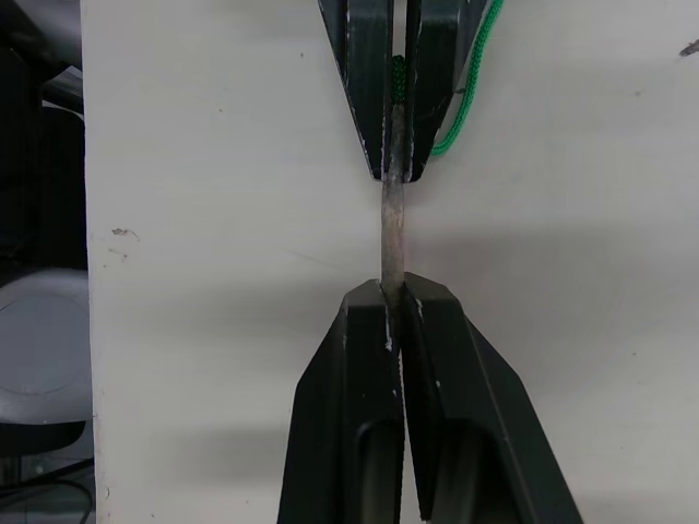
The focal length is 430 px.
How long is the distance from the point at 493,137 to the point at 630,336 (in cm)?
6.0

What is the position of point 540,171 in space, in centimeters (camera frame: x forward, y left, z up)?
(10.8, -4.8, 2.2)

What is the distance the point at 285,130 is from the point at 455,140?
45 millimetres

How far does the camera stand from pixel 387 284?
9.2 centimetres

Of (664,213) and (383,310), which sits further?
(664,213)

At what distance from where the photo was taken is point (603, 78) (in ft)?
0.36

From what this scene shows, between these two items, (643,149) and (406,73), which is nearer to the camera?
(406,73)

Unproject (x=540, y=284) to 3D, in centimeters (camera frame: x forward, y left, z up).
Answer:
(10.5, -4.7, -0.6)

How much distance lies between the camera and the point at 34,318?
0.23 m

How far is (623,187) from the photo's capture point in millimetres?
107

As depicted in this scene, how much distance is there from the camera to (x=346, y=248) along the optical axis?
0.359 ft

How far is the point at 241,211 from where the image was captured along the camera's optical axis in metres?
0.11

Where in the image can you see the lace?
(466,94)

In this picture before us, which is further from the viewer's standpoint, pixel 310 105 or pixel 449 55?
pixel 310 105

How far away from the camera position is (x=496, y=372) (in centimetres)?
6.7

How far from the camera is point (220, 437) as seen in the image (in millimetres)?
108

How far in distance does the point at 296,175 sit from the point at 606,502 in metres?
0.11

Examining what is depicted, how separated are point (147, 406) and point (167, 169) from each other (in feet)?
0.21
